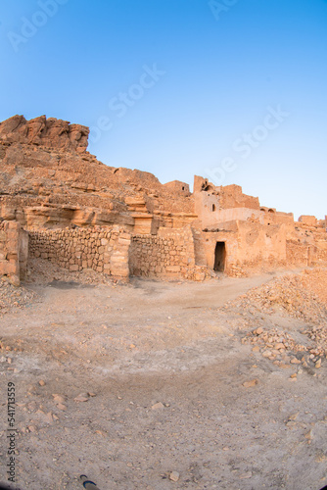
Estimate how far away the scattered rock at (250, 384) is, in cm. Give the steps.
Endpoints: (242, 385), (257, 381)
Actual span ≈ 19.0 cm
Span in pixels = √((257 − 242)² + (385 − 381)²) = 16 px
Focal length ≈ 320 px
Distance = focal length × actual span / span in pixels = 320 × 19.0 / 16 = 380.0 cm
